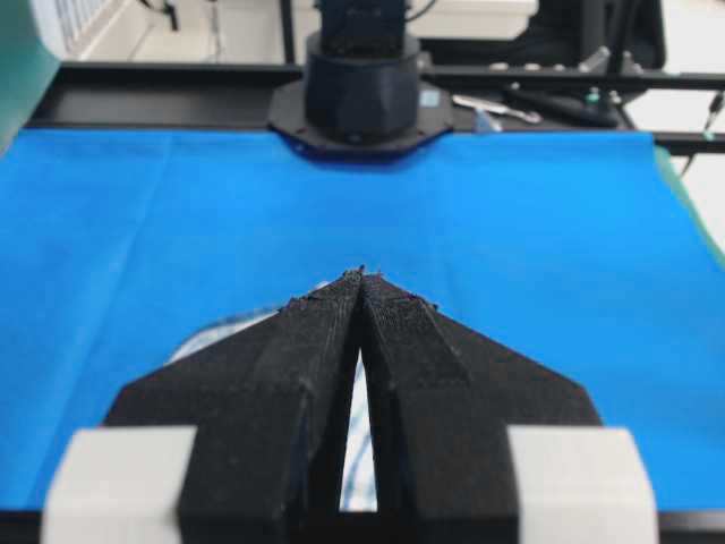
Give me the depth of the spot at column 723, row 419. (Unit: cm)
8.9 centimetres.

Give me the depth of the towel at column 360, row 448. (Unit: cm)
43.8 centimetres.

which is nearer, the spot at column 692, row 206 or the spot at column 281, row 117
The spot at column 692, row 206.

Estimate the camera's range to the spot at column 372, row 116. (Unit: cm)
76.3 centimetres.

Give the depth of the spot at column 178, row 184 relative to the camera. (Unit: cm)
71.6 centimetres.

